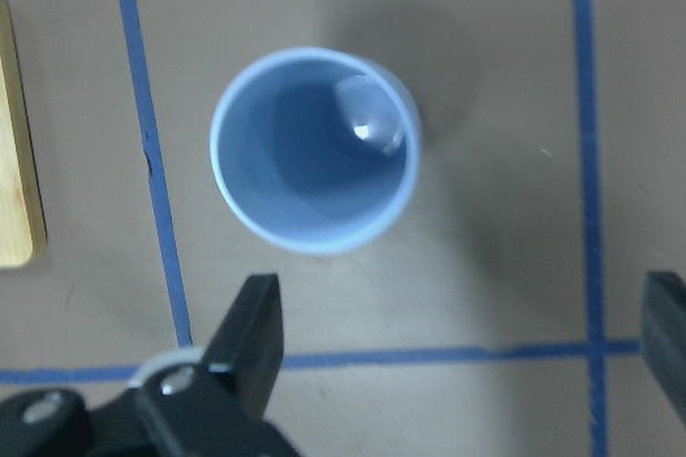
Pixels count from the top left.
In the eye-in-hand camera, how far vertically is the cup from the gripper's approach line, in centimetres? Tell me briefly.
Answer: Offset is 0.9 cm up.
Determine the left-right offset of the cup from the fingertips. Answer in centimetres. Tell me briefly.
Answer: 6.8 cm to the left.
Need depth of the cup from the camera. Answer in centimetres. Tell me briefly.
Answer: Approximately 32.0 cm.
